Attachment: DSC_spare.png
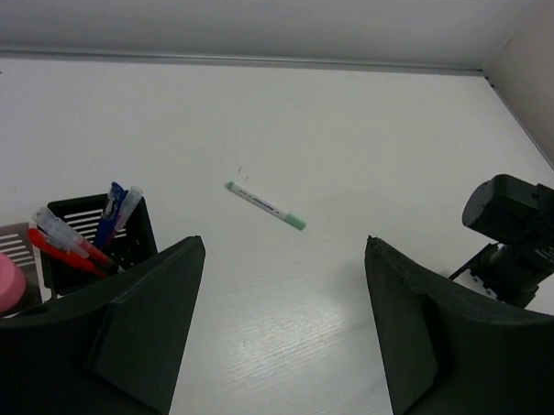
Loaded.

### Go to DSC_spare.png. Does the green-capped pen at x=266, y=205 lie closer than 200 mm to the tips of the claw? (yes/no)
No

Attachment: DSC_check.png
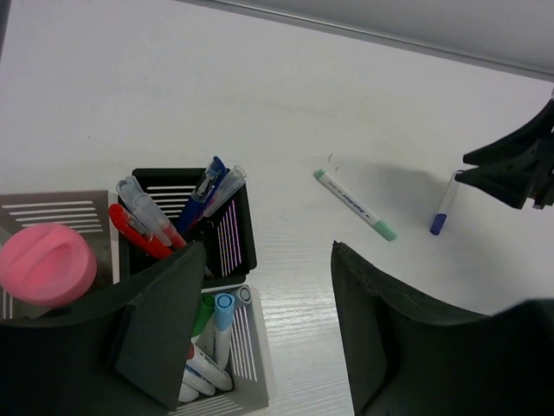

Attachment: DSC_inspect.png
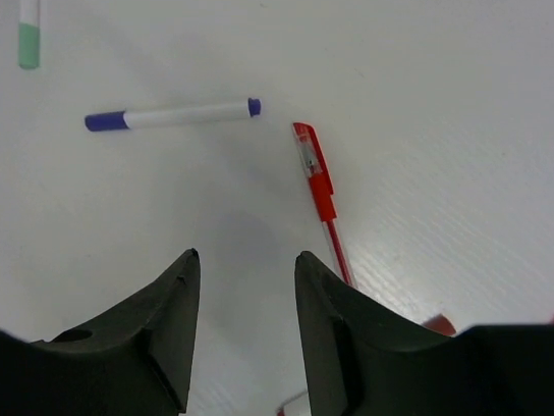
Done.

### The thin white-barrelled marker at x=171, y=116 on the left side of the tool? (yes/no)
Yes

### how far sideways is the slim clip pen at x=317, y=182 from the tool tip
Right 43 mm

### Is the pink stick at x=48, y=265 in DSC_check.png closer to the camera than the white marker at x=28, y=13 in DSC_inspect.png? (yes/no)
Yes

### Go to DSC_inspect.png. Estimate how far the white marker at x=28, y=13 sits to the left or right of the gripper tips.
Left 162 mm

